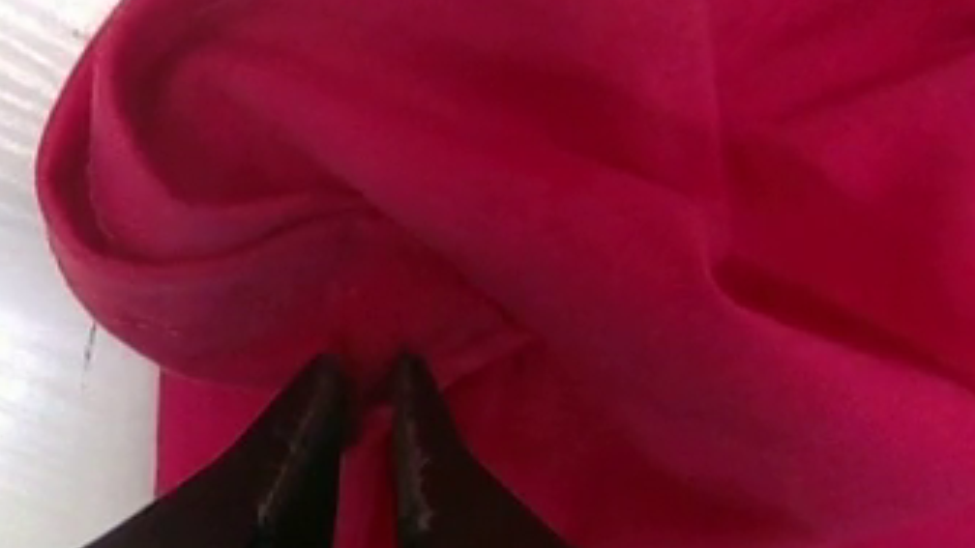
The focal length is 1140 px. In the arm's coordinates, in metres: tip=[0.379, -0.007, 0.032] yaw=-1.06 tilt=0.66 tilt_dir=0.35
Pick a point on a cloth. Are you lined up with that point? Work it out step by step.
Cloth: pixel (883, 224)
Spot straight below the gripper: (359, 359)
Offset right in the picture ≈ 0.067 m
Offset up in the picture ≈ 0.020 m
Picture right, in the arm's axes = (cos(yaw), sin(yaw)) = (cos(-1.06), sin(-1.06)) = (0.489, -0.872)
Picture up, in the arm's axes = (-sin(yaw), cos(yaw)) = (0.872, 0.489)
Move = offset right × picture right + offset up × picture up = 0.067 × (0.489, -0.872) + 0.020 × (0.872, 0.489) = (0.050, -0.049) m
Target = tip + move = (0.379, -0.007) + (0.050, -0.049) = (0.429, -0.056) m
Distance to move = √(0.050² + (-0.049)²) = 0.070 m
Lined up (within 0.02 m)? 0.070 ≥ 0.02, so no
